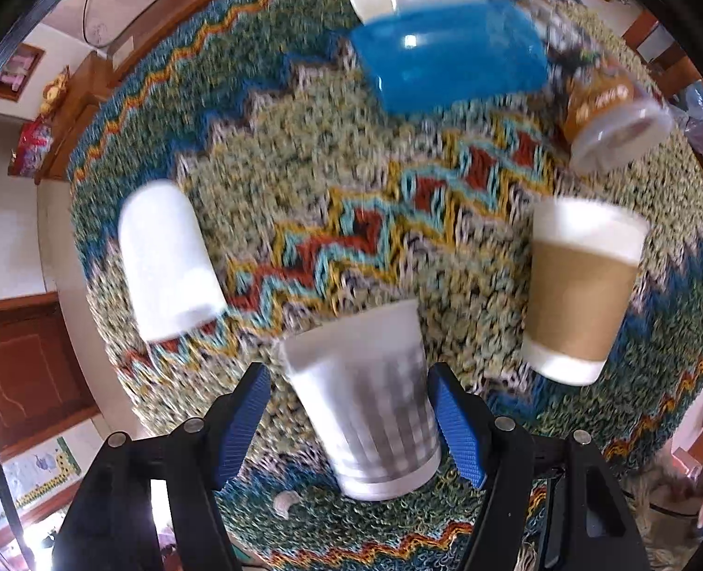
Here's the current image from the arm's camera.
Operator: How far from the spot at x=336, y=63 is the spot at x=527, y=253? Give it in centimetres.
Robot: 21.0cm
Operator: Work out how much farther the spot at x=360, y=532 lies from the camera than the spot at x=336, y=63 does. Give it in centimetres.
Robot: 3.2cm
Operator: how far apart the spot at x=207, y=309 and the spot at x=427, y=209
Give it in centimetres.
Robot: 17.1cm
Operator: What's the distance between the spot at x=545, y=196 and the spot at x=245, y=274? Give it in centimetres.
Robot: 23.3cm
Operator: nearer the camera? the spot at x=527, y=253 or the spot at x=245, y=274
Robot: the spot at x=527, y=253
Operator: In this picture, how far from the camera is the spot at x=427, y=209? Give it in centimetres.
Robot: 18.1cm
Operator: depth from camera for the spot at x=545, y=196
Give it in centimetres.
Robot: 16.5cm
